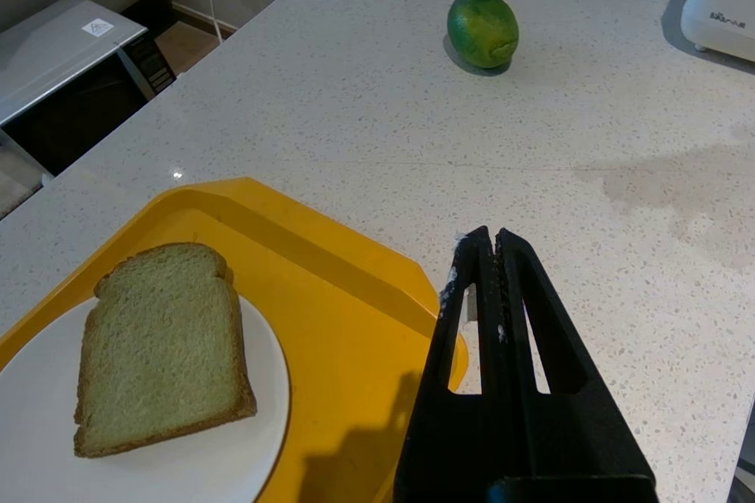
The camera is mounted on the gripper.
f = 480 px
Q1. Test: the bread located at (161, 346) width greater than 6 centimetres? (yes/no)
A1. Yes

